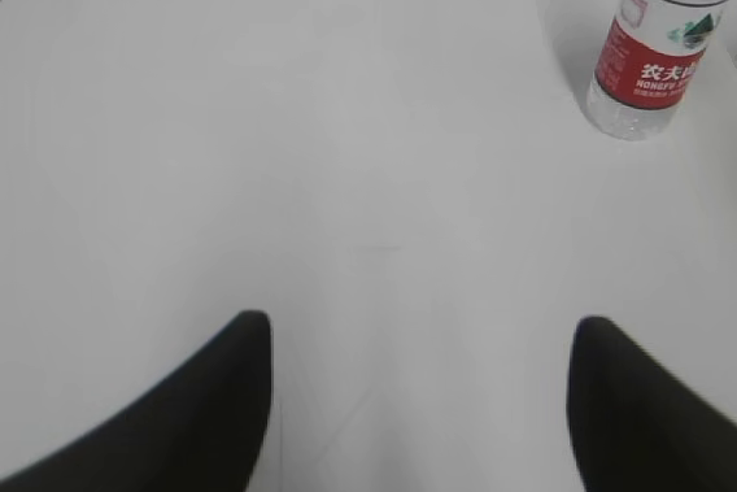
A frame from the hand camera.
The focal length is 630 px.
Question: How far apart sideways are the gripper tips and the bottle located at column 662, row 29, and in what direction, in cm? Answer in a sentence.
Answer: That's 14.8 centimetres to the right.

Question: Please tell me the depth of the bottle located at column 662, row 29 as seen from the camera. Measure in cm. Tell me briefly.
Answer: Maybe 40.2 centimetres.

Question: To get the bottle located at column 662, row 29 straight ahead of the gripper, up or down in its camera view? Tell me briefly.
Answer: Needs to go up.

